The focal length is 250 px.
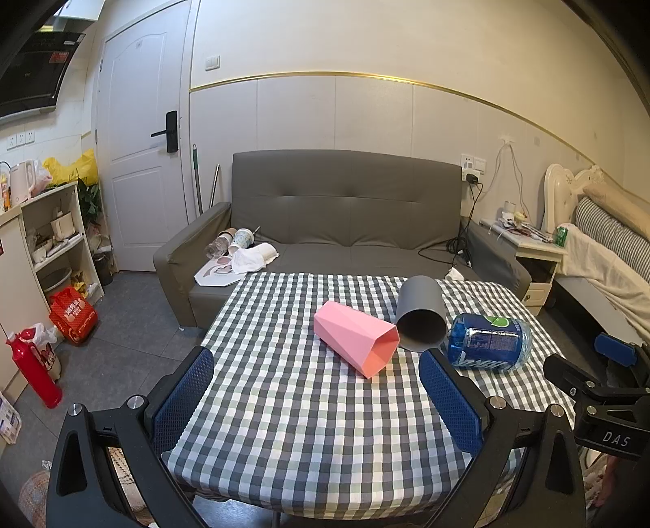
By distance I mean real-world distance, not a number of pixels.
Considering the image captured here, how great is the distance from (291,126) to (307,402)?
1.228 metres

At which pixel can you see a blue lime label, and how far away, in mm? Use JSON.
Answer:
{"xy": [489, 343], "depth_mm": 239}

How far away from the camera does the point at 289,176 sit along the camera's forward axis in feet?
3.647

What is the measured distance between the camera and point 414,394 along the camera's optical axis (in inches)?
9.65

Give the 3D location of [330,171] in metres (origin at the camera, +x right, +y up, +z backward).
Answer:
(0.070, 0.498, -1.091)

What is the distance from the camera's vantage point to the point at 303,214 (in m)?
1.160

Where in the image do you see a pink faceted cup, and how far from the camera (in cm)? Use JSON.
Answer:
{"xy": [355, 337], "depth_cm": 26.3}

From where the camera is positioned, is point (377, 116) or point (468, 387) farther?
point (377, 116)

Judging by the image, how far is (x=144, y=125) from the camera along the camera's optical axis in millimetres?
1056

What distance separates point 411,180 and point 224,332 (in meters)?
1.089

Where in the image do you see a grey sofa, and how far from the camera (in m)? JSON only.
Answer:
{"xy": [345, 228], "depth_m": 1.166}

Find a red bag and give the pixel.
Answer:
(73, 315)

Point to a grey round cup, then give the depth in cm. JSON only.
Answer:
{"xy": [420, 319], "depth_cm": 35.2}

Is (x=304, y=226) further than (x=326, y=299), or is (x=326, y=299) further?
(x=304, y=226)

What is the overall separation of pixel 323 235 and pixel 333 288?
2.524 feet

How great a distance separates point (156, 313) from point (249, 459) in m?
1.283

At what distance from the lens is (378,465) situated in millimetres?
174

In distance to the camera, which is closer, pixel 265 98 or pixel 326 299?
pixel 326 299

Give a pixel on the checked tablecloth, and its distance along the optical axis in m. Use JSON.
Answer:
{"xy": [284, 406], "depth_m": 0.236}

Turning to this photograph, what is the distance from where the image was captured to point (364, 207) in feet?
3.709

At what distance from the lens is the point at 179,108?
1.020 meters

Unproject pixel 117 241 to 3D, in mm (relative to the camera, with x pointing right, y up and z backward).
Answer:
(-1507, 282, -1452)

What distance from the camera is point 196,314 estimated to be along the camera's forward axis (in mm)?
880
